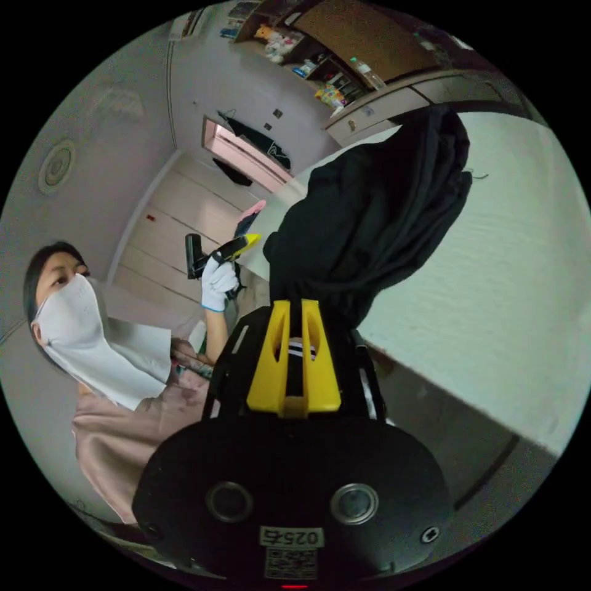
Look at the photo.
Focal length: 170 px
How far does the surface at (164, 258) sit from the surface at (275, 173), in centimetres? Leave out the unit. 255.9
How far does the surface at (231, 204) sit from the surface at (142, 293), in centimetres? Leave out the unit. 246.8
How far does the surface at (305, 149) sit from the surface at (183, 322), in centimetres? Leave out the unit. 357.2
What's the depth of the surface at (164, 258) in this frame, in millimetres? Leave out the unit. 2620
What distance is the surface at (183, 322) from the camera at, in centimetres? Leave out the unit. 302.3
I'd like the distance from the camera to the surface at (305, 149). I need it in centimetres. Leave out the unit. 159.9
